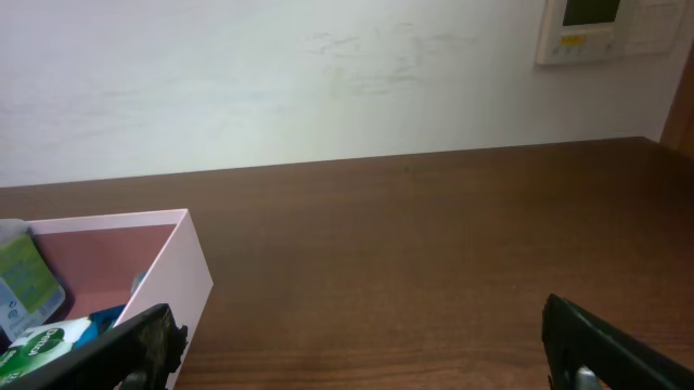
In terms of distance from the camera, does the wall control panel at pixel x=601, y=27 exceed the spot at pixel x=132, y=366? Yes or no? Yes
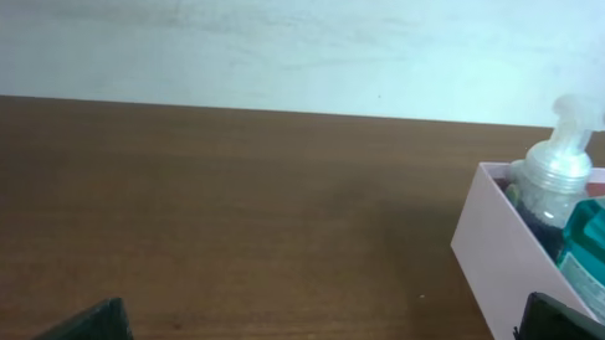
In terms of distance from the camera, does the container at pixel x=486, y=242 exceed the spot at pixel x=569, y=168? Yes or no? Yes
